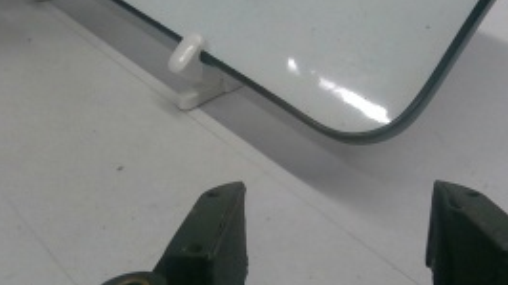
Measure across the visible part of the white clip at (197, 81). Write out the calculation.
Actual size ≈ 3.4 cm
Edges: (173, 52), (212, 99)
Size in pixels = √((212 - 173)² + (99 - 52)²) = 61 px
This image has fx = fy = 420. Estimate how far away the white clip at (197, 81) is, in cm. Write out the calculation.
Distance from the camera = focal length · actual size / size in pixels = 420 · 3.4 / 61 = 23.4 cm
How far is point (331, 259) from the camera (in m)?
0.173
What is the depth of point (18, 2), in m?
0.290
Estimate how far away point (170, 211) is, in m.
0.184
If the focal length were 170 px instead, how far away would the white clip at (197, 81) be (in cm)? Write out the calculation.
Distance from the camera = focal length · actual size / size in pixels = 170 · 3.4 / 61 = 9.5 cm
